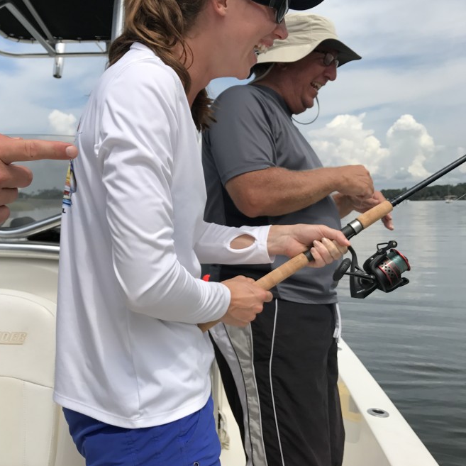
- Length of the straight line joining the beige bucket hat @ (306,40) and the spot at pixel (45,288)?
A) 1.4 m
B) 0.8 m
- B
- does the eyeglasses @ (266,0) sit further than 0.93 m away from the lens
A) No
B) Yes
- B
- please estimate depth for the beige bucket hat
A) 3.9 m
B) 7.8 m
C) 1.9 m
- C
